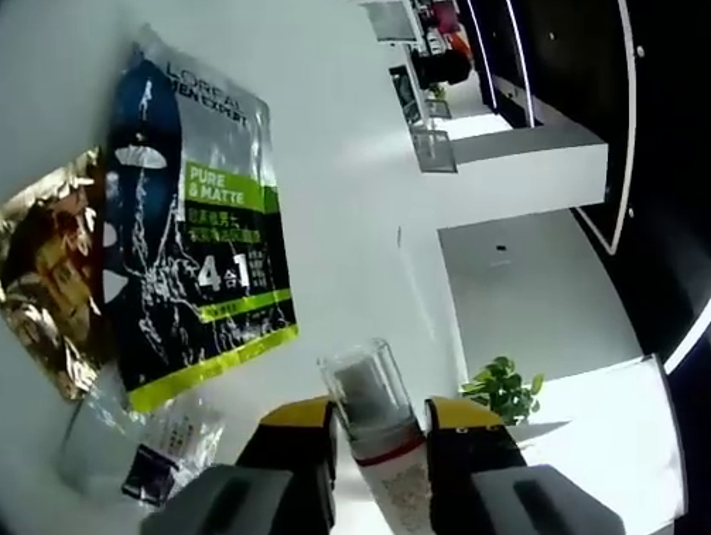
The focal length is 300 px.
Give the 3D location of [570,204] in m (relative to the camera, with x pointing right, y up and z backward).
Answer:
(2.296, 0.683, -2.554)

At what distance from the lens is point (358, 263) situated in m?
0.309

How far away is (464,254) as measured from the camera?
3.562 m

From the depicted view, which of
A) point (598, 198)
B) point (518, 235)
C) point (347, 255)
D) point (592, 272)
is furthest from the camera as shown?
point (518, 235)

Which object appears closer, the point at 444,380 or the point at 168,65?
the point at 168,65

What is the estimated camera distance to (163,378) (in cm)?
9.1

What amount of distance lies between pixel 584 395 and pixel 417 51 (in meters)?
3.990

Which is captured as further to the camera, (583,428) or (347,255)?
(583,428)

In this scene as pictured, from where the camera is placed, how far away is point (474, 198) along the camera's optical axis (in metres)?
2.785

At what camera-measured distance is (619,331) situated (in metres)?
2.076

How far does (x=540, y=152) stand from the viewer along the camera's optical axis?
7.522 feet

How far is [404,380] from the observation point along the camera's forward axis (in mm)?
397

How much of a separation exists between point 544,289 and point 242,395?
3.416m

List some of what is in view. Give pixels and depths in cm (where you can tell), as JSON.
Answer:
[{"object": "black-and-green sachet", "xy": [197, 258], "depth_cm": 11.9}, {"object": "gold foil packet", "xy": [34, 272]}]

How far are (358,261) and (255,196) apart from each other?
164mm

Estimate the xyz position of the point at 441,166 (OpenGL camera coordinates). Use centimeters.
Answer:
(62.0, 74.1, -202.9)

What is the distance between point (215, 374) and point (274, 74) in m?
0.217

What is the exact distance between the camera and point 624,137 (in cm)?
182.1
